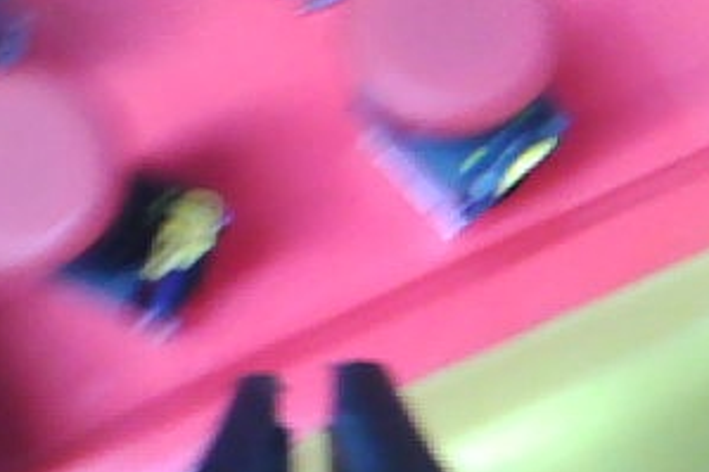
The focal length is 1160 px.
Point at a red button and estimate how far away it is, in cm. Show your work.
Pixel: (451, 20)
Edge pixels: (349, 29), (553, 29)
Apparent size = 553 - 349 = 204 px
Actual size ≈ 3.4 cm
Depth = focal length * actual size / apparent size = 1160 * 3.4 / 204 = 19.3 cm
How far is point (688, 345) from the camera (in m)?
0.253
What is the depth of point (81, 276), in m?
0.234
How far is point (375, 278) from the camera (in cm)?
26.5
